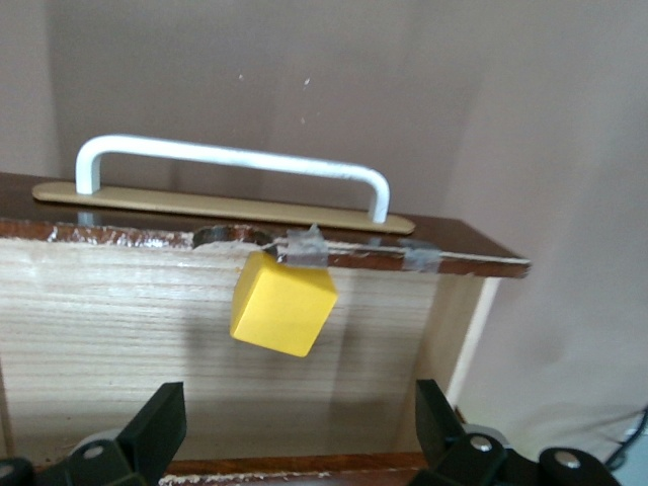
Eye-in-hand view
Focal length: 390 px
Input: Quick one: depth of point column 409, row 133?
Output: around 14.3 in
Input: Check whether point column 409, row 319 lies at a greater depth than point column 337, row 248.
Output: yes
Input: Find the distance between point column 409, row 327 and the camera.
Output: around 11.6 in
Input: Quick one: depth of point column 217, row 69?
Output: around 12.3 in
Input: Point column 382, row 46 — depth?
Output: around 12.9 in
